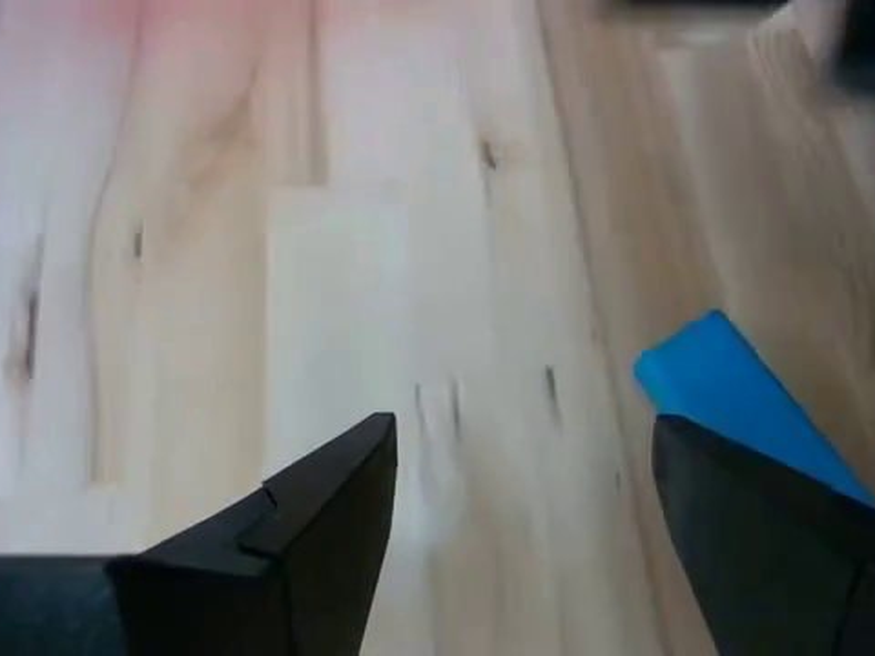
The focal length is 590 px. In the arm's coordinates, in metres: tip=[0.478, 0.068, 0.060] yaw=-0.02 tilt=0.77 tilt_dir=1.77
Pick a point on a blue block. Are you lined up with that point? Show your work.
Blue block: pixel (708, 381)
Going straight down, the gripper lands at: (549, 477)
Error right in the picture ≈ 0.040 m
Error up in the picture ≈ 0.019 m
Picture right, in the arm's axes = (cos(yaw), sin(yaw)) = (cos(-0.02), sin(-0.02)) = (1.000, -0.020)
Picture up, in the arm's axes = (-sin(yaw), cos(yaw)) = (0.020, 1.000)
Move = error right · picture right + error up · picture up = 0.040 · (1.000, -0.020) + 0.019 · (0.020, 1.000) = (0.040, 0.018) m
Target = tip + move = (0.478, 0.068) + (0.040, 0.018) = (0.518, 0.086) m
Length of the move = √(0.040² + 0.018²) = 0.044 m
Lined up (within 0.02 m)? 0.044 ≥ 0.02, so no
